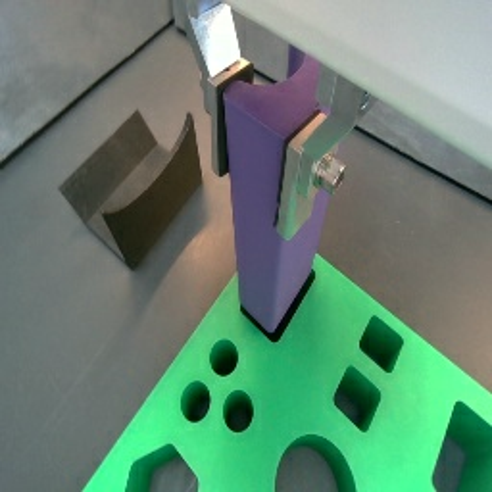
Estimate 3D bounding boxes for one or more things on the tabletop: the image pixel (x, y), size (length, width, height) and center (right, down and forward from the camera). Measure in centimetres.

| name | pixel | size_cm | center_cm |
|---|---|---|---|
| dark gray curved block | [129, 191] | [11.8, 10.5, 6.6] | [-12.9, -5.9, 33.4] |

